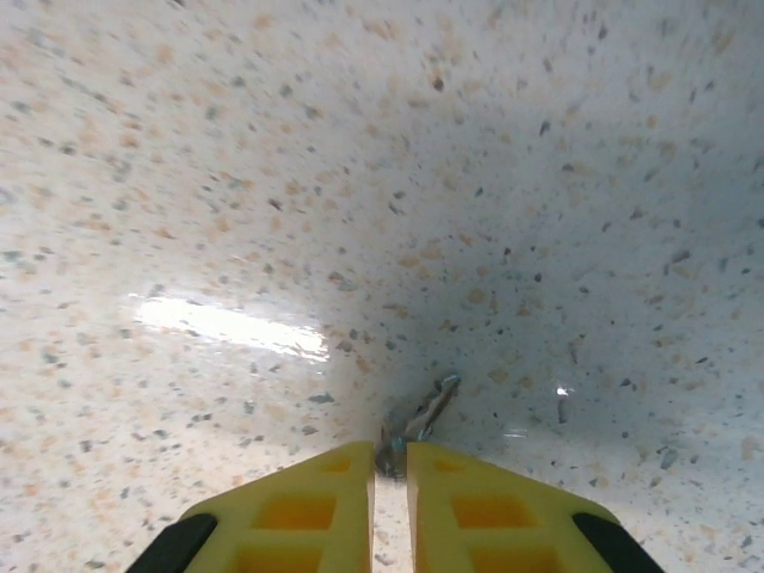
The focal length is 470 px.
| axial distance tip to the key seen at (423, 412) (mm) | 15 |
